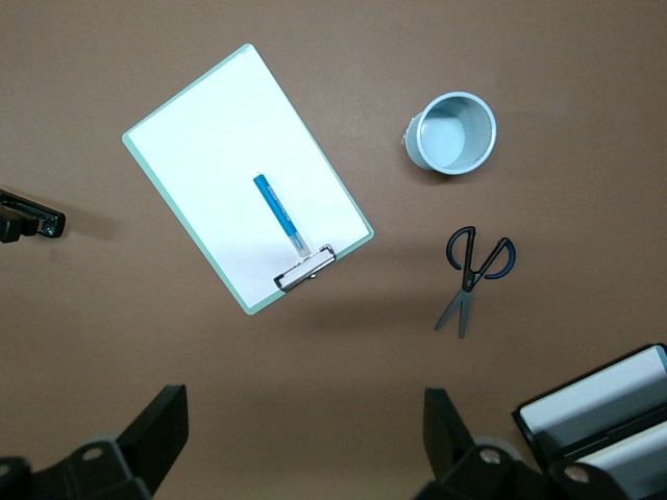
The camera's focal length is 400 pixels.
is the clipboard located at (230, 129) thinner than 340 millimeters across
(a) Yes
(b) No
a

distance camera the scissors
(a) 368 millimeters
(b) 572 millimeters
b

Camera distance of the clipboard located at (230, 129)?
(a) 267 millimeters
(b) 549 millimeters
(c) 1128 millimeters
b

